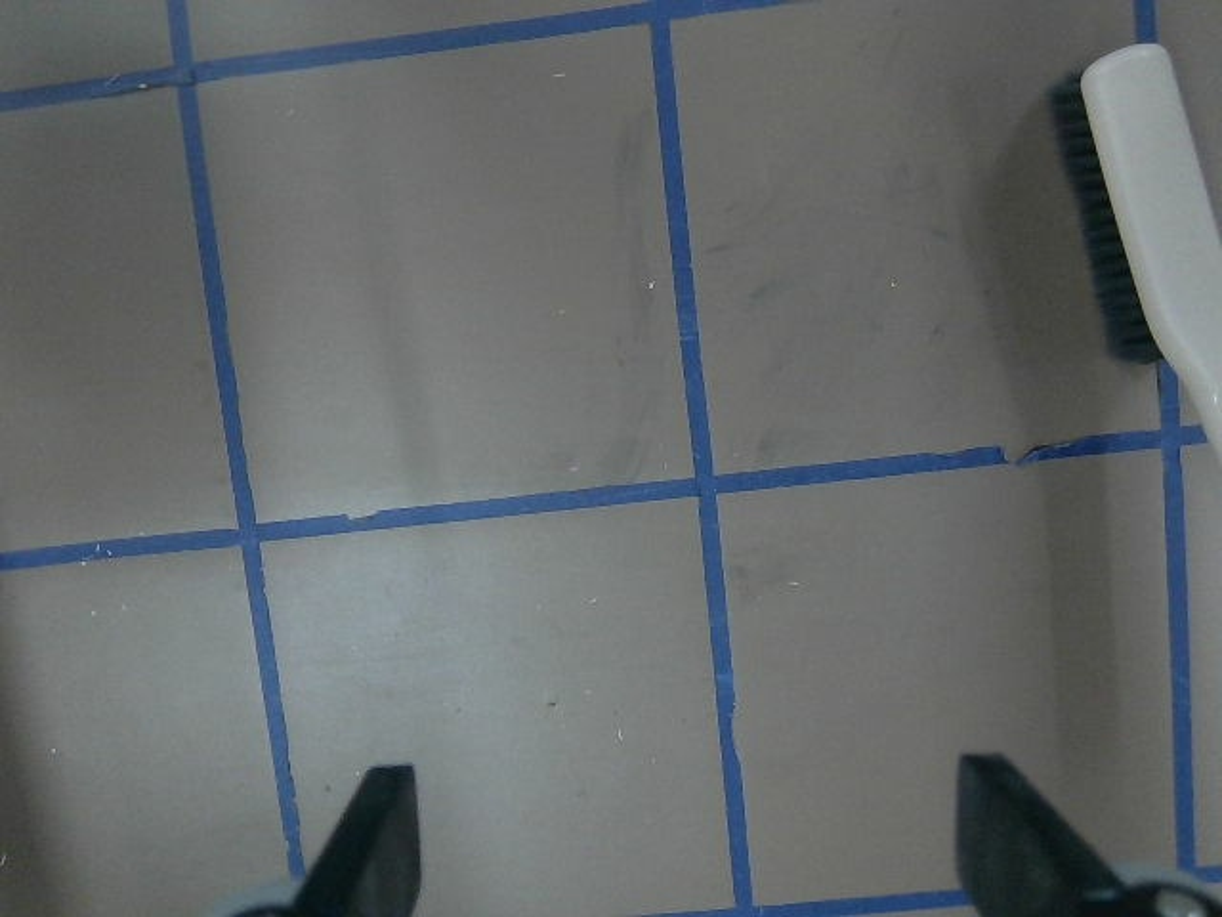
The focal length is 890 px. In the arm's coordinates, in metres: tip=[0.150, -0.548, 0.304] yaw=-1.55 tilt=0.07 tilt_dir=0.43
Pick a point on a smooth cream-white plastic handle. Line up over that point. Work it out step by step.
Smooth cream-white plastic handle: pixel (1138, 123)
Going straight down, the gripper lands at: (661, 550)
Error right in the image ≈ 0.216 m
Error up in the image ≈ 0.194 m
Image right, in the arm's axes = (cos(yaw), sin(yaw)) = (cos(-1.55), sin(-1.55)) = (0.021, -1.000)
Image up, in the arm's axes = (-sin(yaw), cos(yaw)) = (1.000, 0.021)
Move = error right × image right + error up × image up = 0.216 × (0.021, -1.000) + 0.194 × (1.000, 0.021) = (0.199, -0.212) m
Goal = tip + move = (0.150, -0.548) + (0.199, -0.212) = (0.349, -0.760) m
Length of the move = √(0.199² + (-0.212)²) = 0.291 m
Already lined up (within 0.02 m)? 0.291 ≥ 0.02, so no
